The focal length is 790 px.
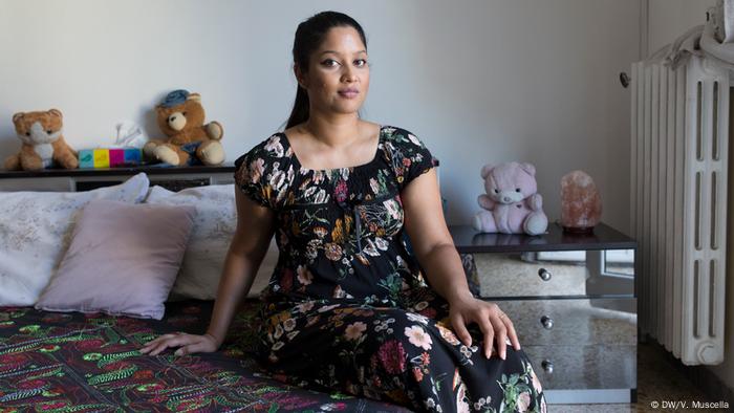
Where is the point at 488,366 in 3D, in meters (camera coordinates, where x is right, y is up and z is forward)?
(0.20, -0.27, 1.32)

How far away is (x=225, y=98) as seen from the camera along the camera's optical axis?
279 centimetres

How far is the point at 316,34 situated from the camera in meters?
1.68

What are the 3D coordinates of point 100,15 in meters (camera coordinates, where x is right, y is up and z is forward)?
(-0.94, 0.67, 2.78)

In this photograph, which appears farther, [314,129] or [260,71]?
[260,71]

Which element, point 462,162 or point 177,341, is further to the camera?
point 462,162

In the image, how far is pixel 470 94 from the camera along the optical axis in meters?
2.76

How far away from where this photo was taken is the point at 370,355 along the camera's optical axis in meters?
1.31

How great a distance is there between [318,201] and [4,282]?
1.03m

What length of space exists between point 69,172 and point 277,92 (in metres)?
0.75

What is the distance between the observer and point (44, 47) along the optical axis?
2.80 m

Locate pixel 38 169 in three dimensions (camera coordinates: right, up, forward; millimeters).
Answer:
(-1125, 127, 2705)

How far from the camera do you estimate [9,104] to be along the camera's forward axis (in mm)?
2840

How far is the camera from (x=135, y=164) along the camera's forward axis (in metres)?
2.72

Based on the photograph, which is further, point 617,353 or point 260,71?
point 260,71

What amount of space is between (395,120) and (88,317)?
125 cm

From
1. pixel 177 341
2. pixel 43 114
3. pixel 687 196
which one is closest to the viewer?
pixel 177 341

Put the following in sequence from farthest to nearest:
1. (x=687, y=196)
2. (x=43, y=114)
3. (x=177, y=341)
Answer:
(x=43, y=114) > (x=687, y=196) > (x=177, y=341)

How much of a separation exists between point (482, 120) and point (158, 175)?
3.68 ft

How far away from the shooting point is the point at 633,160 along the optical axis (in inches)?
99.1

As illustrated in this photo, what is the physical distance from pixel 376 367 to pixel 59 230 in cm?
130

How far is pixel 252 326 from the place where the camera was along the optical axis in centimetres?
185

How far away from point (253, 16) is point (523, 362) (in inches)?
71.3
